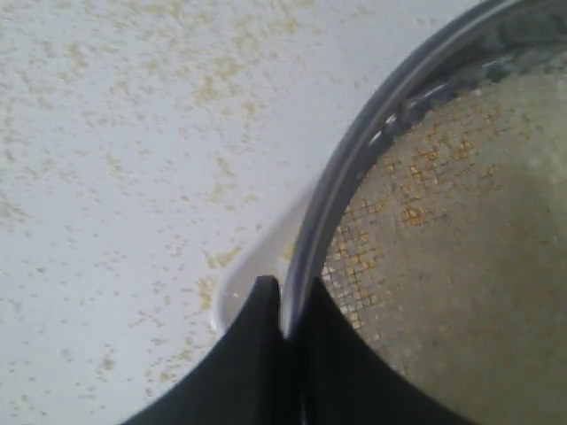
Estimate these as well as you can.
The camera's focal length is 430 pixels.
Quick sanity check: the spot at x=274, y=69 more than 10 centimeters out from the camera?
yes
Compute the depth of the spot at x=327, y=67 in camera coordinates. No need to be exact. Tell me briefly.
Approximately 27 centimeters.
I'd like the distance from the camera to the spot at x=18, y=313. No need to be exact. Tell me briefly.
Depth: 24 centimeters.
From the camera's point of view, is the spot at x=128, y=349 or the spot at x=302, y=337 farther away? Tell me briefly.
The spot at x=128, y=349 sits farther back.
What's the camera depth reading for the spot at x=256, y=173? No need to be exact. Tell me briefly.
Roughly 26 centimeters from the viewpoint.
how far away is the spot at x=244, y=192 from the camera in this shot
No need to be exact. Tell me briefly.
The camera is 26 centimeters from the spot at x=244, y=192.
